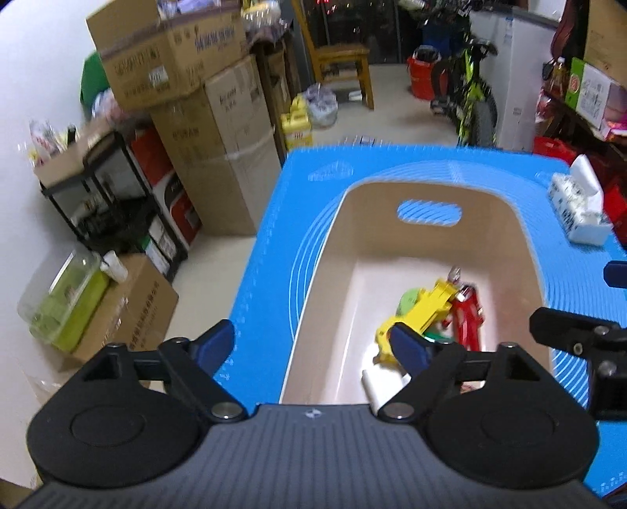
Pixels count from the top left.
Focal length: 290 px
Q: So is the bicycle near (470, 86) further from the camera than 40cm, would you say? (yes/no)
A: yes
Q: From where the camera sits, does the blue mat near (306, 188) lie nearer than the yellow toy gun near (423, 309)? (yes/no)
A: no
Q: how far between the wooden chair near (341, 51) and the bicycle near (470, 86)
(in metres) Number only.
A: 1.130
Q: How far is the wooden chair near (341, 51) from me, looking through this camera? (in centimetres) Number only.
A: 157.5
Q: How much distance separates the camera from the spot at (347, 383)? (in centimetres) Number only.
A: 29.0
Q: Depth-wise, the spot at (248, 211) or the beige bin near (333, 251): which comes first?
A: beige bin near (333, 251)
